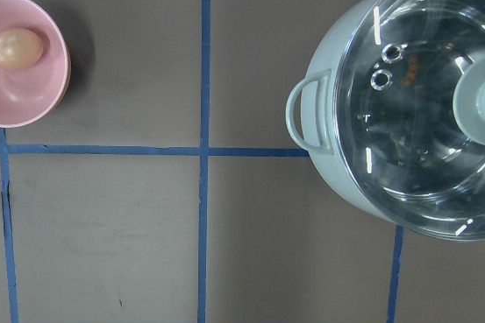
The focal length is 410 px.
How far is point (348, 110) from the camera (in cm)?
34.6
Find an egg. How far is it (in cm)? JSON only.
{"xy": [15, 47], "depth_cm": 43.6}
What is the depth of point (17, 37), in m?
0.43
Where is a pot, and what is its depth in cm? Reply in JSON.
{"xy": [317, 115], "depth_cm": 36.2}
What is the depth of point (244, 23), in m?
0.46
